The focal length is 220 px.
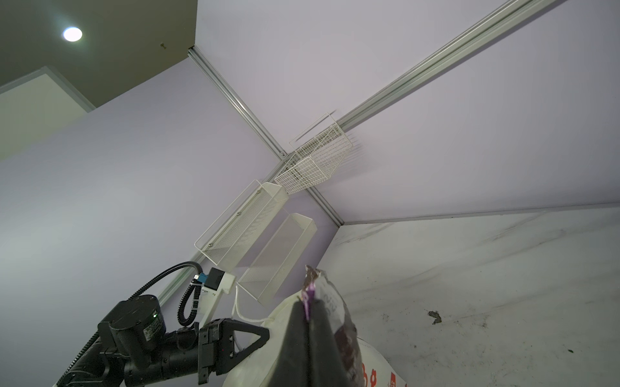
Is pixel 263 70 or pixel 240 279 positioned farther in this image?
pixel 240 279

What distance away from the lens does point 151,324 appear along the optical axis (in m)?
0.30

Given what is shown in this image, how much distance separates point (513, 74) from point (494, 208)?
0.32m

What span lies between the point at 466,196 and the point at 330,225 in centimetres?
58.8

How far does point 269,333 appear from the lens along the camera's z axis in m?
0.37

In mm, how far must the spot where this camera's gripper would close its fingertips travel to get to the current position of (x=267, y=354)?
344

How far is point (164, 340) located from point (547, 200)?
780mm

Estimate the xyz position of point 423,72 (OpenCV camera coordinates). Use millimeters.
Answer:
(235, -215, 434)

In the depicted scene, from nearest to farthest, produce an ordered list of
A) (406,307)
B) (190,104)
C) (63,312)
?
(406,307)
(63,312)
(190,104)

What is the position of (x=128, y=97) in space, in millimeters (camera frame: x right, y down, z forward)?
(-599, -281, 733)

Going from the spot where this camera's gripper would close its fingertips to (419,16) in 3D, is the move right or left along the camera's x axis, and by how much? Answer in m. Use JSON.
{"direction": "right", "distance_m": 0.207}

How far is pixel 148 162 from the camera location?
0.73 meters

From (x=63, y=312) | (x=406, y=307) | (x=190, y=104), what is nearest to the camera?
(x=406, y=307)

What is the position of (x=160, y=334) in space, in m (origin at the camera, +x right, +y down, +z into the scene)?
(-0.216, 0.205, 0.322)

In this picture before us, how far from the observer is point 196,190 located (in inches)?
30.99

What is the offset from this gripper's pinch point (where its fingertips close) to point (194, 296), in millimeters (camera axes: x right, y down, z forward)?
(-191, 126, 279)

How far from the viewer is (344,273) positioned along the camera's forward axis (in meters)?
0.78

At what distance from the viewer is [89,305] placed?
0.61m

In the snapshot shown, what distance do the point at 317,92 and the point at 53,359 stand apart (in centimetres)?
97.4

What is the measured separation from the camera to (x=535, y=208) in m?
0.48

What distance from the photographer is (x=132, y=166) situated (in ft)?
2.32

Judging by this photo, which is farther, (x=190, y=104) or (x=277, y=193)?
(x=190, y=104)

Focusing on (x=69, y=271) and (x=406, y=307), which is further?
(x=69, y=271)

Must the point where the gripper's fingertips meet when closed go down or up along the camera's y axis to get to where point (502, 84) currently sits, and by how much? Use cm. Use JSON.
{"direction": "up", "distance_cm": 22.4}

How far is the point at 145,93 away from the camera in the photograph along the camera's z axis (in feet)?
2.49

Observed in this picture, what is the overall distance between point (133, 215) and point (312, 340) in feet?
2.71

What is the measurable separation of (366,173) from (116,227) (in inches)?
31.91
